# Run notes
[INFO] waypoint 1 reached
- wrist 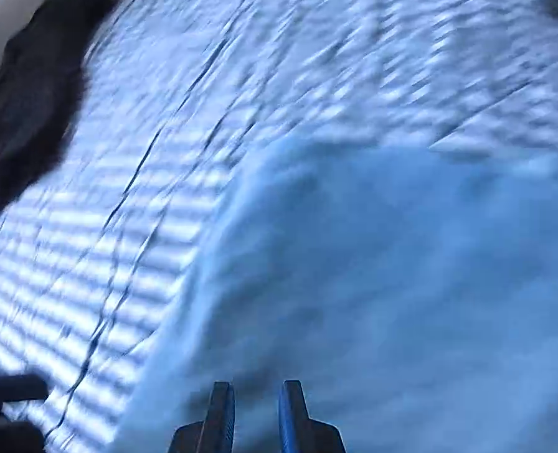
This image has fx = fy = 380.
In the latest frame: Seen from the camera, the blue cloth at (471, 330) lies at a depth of 6.7 inches.
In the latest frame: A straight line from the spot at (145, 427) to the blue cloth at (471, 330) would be 7.5 inches long.
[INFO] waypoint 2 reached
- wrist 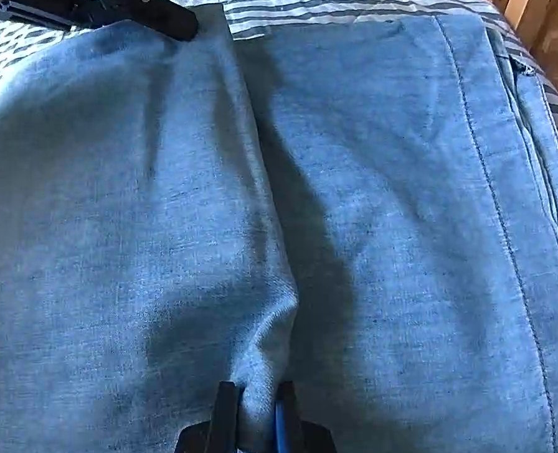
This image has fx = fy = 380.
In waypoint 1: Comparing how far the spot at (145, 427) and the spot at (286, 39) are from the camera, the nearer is the spot at (145, 427).
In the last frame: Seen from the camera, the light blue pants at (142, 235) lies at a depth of 5.6 inches.
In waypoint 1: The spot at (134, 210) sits 11.4 inches from the camera.
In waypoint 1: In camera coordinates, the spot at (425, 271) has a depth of 7.6 inches.
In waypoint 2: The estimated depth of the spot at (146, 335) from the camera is 4.8 inches.
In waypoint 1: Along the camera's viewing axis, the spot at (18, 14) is 28.3 inches out.
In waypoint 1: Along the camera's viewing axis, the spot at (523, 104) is 8.7 inches out.
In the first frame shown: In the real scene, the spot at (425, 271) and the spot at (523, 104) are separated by 5.9 inches, point to point.
